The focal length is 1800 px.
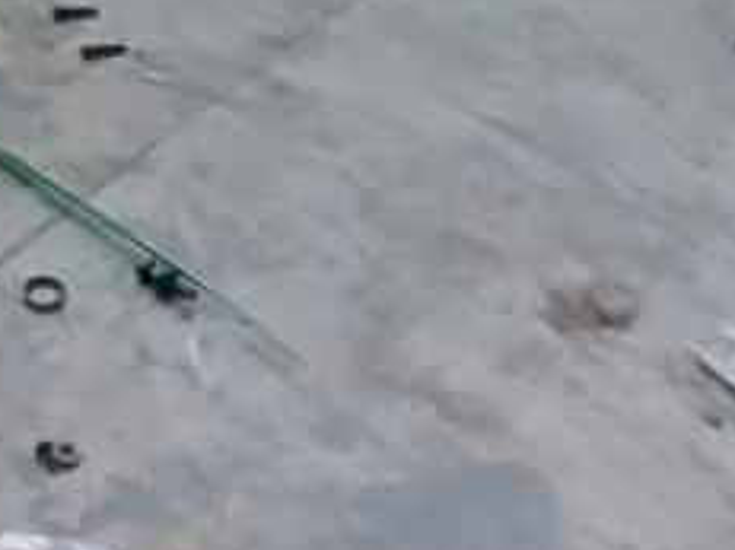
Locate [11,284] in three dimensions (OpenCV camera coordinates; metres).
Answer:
(-0.230, 0.007, 1.150)

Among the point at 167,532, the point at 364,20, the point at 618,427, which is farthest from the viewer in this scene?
the point at 364,20

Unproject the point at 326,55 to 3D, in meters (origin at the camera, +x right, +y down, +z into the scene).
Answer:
(-0.032, -0.171, 1.399)

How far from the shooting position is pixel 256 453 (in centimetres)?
109.0

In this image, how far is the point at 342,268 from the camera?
1.217 metres

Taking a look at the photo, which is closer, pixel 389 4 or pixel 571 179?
pixel 571 179

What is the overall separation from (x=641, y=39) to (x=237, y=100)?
0.331 m

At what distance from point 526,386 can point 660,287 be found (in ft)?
0.421

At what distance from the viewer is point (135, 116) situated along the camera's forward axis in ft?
4.275

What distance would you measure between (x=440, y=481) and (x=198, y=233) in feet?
0.839

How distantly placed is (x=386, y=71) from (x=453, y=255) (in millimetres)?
217

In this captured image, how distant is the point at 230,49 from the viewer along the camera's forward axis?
1.378 metres

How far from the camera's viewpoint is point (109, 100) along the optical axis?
4.305 feet

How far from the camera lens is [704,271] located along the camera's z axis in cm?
124.7

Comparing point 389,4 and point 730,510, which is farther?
point 389,4

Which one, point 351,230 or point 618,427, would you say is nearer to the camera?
point 618,427

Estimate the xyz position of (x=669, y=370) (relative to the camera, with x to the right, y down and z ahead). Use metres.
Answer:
(0.189, 0.060, 1.177)

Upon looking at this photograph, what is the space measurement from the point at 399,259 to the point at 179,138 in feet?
0.630

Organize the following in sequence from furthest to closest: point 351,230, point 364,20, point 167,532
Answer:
1. point 364,20
2. point 351,230
3. point 167,532

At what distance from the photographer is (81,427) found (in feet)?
3.527

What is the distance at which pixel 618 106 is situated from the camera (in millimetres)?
1375

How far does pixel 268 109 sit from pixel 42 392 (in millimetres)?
333

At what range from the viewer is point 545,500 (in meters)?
1.089
